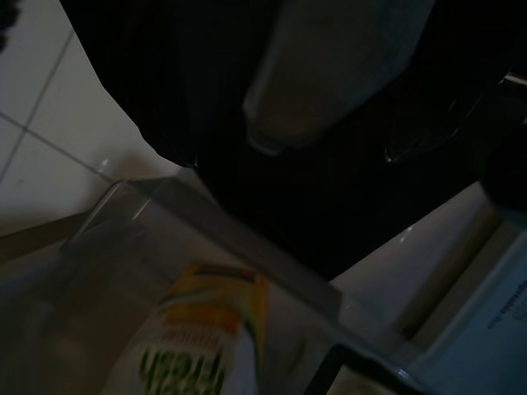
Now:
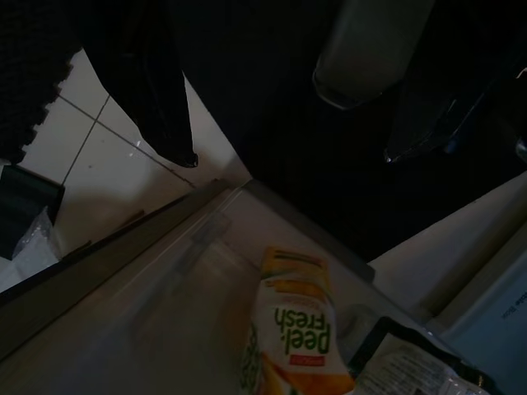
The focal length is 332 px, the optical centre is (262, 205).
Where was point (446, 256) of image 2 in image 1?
[424, 262]
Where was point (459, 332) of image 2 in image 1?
[442, 347]
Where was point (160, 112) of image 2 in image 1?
on the gripper
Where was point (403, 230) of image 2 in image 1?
[375, 237]
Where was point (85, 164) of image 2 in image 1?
[15, 180]
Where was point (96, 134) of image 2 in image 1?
[27, 145]
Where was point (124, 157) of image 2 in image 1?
[60, 169]
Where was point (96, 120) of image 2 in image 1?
[26, 128]
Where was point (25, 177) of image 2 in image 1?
out of view
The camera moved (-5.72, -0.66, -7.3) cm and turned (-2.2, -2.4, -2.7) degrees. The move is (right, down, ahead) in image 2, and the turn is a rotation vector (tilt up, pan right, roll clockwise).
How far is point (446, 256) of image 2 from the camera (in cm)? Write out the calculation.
Same point in image 1: (424, 262)
Lens distortion: small
Corrected for the turn = (424, 262) rotated by (2.2, 2.4, 2.7) degrees = (438, 258)
Parallax in x = 438 - 446 = -8 px, too small to triangulate
Depth by eye ≈ 69.8 cm
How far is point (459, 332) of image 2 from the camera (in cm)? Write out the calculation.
Same point in image 1: (442, 347)
Lens distortion: small
Corrected for the turn = (442, 347) rotated by (2.2, 2.4, 2.7) degrees = (451, 344)
Parallax in y = 344 - 332 = 12 px
Pixels from centre = 344 - 205 = 139 px
Depth = (focal length × move down - pixels from centre × move ahead) / parallax = (332 × (-0.66) - 139 × (-7.3)) / 12 = (-219.12 - (-1014.7)) / 12 = 795.58 / 12 = 66.3 cm
